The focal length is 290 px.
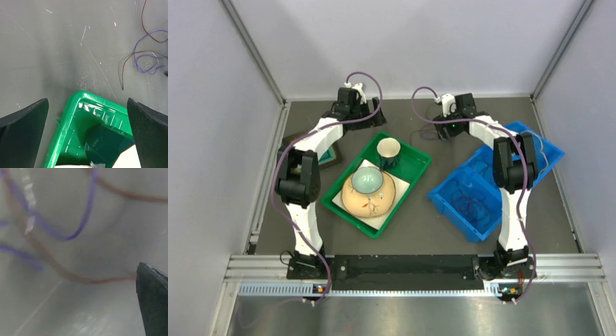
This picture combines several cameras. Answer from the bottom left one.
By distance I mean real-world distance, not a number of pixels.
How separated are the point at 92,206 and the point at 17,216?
44 mm

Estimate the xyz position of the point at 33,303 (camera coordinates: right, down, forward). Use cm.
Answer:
(-3.0, 3.0, 17.5)

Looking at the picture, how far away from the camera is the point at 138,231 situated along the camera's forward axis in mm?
173

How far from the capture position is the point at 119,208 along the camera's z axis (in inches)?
6.63

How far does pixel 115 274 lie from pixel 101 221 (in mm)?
33

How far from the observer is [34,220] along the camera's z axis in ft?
0.54

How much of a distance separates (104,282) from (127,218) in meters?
0.04

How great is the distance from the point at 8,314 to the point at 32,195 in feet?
0.24

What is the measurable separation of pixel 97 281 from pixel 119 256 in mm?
20

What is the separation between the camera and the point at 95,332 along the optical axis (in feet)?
0.60

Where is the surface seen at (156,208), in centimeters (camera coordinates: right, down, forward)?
(4.2, -2.6, 17.1)

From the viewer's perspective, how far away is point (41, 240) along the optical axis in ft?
0.55

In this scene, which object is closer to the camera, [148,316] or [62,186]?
[148,316]

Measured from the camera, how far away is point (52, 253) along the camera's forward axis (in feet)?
0.56

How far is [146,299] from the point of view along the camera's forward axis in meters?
0.14

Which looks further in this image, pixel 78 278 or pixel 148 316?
pixel 78 278

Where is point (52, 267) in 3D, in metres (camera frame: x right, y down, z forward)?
(-0.019, 0.009, 0.172)

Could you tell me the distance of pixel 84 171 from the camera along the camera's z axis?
0.16m

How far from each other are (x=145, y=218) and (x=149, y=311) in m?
0.06

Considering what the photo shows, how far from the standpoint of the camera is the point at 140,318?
185 millimetres
